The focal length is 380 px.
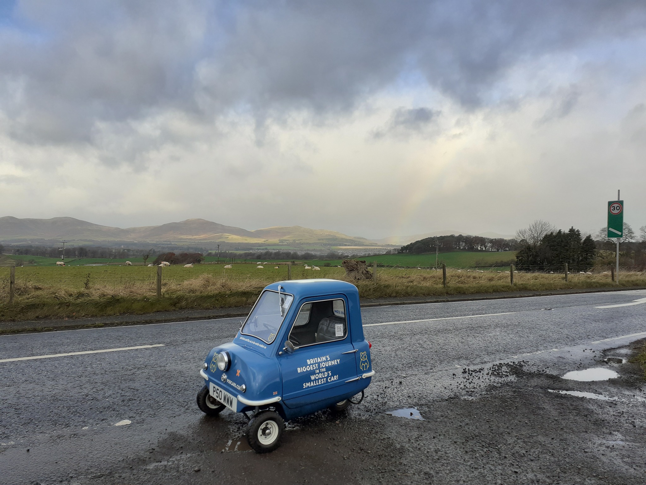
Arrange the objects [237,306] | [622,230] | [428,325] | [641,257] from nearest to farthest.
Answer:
[428,325] < [237,306] < [622,230] < [641,257]

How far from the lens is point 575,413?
493 centimetres

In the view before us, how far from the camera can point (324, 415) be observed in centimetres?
480

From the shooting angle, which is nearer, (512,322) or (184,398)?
(184,398)

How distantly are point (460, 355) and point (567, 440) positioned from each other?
3332 millimetres

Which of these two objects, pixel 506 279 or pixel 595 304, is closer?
pixel 595 304

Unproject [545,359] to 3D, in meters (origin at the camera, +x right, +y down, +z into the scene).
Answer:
(4.29, 2.25, 7.35)

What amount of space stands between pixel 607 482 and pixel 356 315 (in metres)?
2.83

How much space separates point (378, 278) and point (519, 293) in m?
7.01

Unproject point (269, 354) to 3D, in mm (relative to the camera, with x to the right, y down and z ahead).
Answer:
(-590, 1230, 4191)

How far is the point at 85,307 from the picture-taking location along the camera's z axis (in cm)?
1209

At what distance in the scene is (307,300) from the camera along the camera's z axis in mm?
4461

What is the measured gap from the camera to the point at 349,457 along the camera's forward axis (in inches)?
150

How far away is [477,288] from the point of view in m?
19.2

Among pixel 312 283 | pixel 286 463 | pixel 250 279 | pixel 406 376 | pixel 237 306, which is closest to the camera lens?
pixel 286 463

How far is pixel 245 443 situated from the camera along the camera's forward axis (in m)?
4.05

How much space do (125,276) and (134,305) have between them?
1967 centimetres

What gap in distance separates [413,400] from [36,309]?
11897mm

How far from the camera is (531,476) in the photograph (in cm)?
352

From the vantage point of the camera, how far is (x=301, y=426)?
450 centimetres

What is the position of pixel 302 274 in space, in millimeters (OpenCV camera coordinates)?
(-1276, 2020, 24344)

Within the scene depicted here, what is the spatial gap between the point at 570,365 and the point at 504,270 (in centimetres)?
4145
